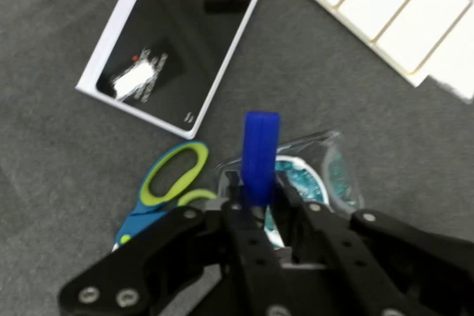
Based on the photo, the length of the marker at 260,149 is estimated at 1.8 inches.
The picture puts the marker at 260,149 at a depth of 6.1 inches.
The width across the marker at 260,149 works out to 0.7 inches.
